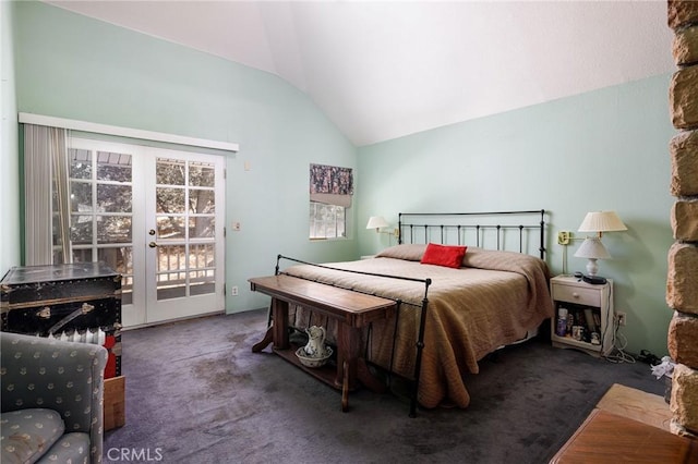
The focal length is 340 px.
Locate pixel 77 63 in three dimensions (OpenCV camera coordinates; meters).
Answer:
(-2.50, -1.55, 3.13)

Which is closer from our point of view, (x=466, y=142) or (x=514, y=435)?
(x=514, y=435)

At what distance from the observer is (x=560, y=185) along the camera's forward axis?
3217 mm

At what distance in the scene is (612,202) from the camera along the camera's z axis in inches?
115

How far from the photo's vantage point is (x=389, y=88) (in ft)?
13.3

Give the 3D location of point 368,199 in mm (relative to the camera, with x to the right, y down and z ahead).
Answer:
(292, -492, 5199)

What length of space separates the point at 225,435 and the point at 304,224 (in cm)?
316

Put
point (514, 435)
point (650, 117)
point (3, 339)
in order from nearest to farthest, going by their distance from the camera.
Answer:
point (3, 339), point (514, 435), point (650, 117)

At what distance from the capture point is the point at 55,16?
9.96 feet

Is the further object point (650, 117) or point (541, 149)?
point (541, 149)

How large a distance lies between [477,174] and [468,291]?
1.93 metres

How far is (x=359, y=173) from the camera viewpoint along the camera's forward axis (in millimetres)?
5332

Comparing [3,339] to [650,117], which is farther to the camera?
[650,117]

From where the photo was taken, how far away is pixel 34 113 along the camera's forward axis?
9.56ft

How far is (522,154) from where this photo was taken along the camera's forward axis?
3.47 meters

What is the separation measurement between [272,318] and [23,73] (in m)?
2.98

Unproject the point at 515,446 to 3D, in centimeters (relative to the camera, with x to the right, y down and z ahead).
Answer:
(82, 106, 168)

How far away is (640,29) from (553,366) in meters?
2.58

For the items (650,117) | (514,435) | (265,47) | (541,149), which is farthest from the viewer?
(265,47)

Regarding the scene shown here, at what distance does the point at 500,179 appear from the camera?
12.0 feet

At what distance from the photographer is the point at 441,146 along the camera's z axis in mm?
4180

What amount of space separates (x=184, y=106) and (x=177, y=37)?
0.70 m

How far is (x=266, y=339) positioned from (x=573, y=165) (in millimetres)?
3160
